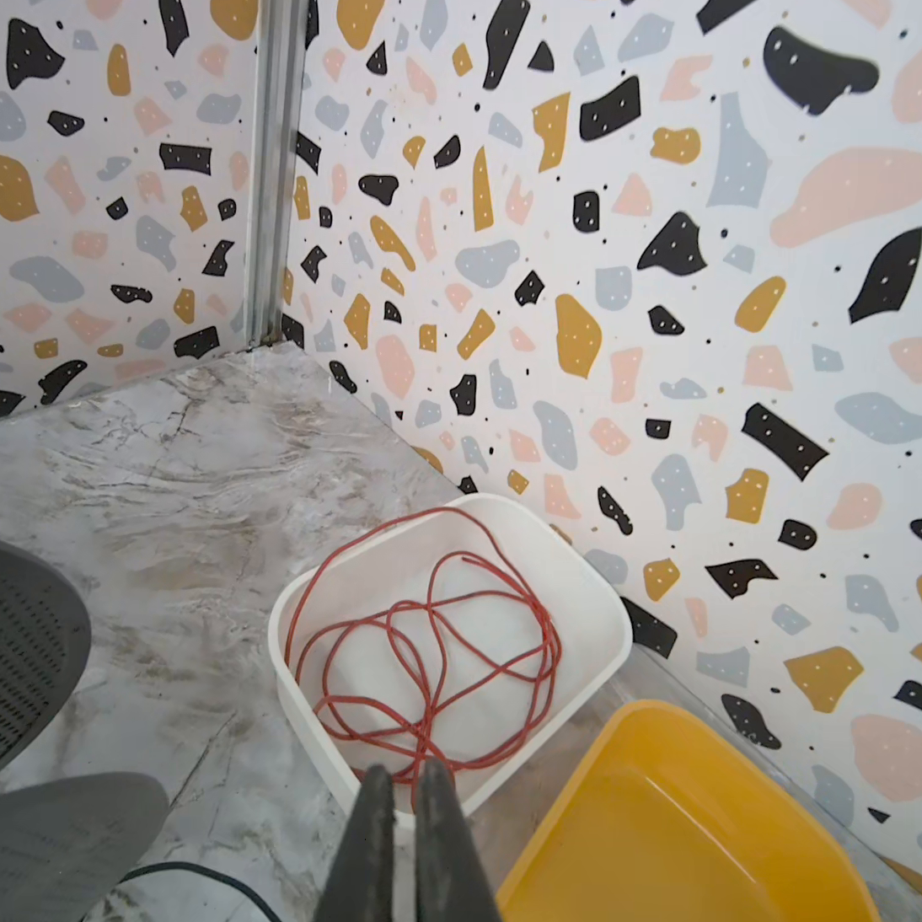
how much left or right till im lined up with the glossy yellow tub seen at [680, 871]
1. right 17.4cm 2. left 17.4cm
1
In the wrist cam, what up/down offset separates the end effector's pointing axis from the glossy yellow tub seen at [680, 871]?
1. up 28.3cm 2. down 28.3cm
2
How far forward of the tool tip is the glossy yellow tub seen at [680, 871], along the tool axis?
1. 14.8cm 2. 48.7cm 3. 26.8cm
1
